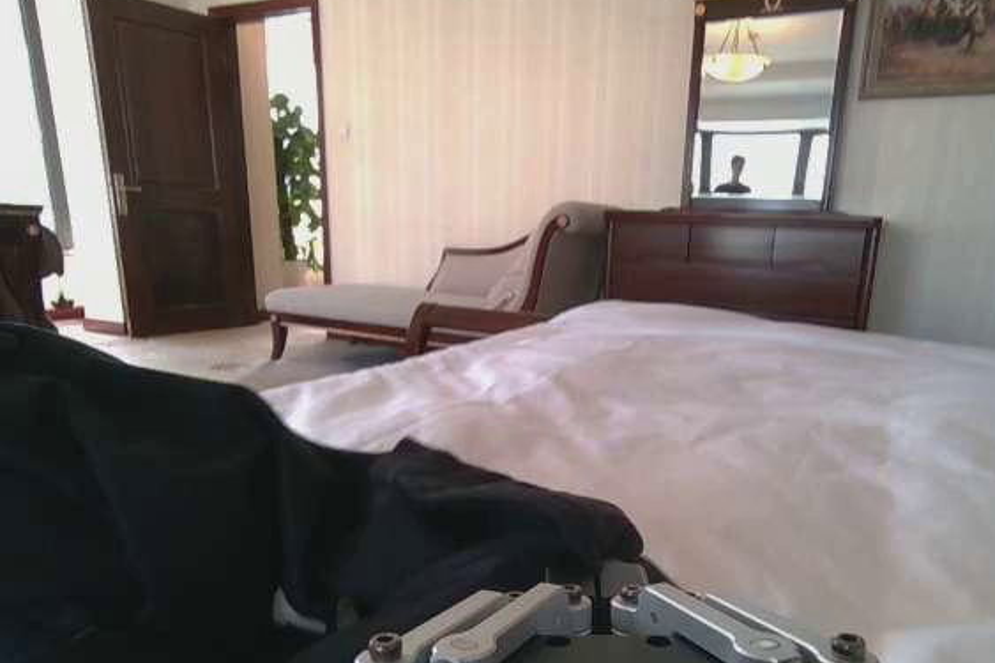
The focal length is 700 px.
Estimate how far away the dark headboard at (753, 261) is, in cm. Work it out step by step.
Actual size ~ 113.0 cm
Opposite edges: (608, 247), (874, 274)
Size in pixels = sqrt((874 - 608)**2 + (274 - 247)**2) = 267 px
Depth = focal length * actual size / size in pixels = 700 * 113.0 / 267 = 296.3 cm
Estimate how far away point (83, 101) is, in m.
3.917
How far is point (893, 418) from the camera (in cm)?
71.6
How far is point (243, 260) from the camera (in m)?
4.833
